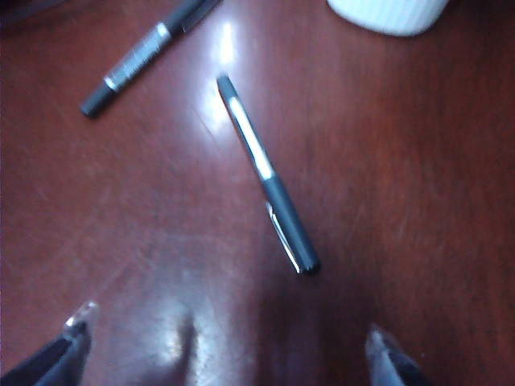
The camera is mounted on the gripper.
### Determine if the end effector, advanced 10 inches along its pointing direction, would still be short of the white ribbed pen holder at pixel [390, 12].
no

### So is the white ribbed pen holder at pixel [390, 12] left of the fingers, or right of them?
right

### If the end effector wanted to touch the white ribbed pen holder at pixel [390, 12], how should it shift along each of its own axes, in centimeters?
9.0 centimeters right / 6.7 centimeters up / 20.5 centimeters forward

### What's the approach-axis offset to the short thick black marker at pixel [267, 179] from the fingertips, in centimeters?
12.3 centimeters

